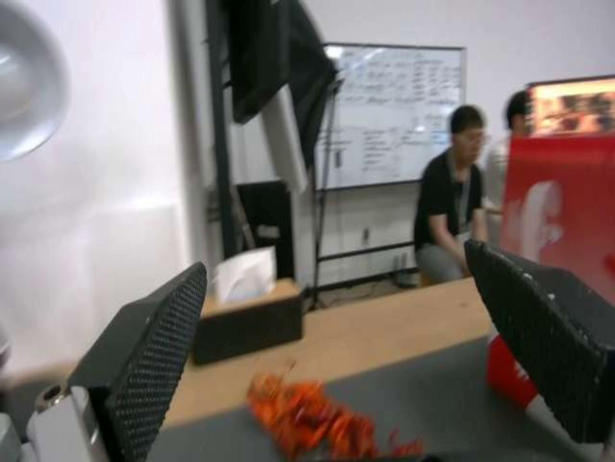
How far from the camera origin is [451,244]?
5.959 feet

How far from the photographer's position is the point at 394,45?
2.53 meters

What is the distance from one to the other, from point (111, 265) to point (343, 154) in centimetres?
217.1

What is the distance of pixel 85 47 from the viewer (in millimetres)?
556

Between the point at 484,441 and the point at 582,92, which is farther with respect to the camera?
the point at 582,92

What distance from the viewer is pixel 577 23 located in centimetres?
283.7

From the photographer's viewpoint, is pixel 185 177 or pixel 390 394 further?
pixel 185 177

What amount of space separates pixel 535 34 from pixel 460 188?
1.89 m

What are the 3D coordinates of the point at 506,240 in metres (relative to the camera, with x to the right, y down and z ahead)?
(0.274, 0.006, 0.421)

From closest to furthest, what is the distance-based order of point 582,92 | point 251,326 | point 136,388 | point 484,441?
point 136,388 < point 484,441 < point 251,326 < point 582,92

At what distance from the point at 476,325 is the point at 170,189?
674 mm

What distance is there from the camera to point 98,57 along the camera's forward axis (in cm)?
56.3

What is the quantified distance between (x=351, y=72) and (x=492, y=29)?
4.393 feet

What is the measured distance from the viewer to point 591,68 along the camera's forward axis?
9.656 ft

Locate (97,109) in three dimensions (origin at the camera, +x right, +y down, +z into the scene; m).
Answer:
(-0.393, -0.176, 0.575)

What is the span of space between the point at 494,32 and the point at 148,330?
133.53 inches

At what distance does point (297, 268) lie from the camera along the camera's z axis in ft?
8.79

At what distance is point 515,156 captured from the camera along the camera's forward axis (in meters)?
0.40

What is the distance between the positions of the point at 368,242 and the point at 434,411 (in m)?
2.50

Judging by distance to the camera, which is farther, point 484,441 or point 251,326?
point 251,326

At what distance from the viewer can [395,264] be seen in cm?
299.5

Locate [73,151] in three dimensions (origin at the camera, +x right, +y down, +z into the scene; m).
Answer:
(-0.438, -0.116, 0.575)

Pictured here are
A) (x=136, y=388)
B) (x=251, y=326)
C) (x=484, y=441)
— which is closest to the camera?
(x=136, y=388)
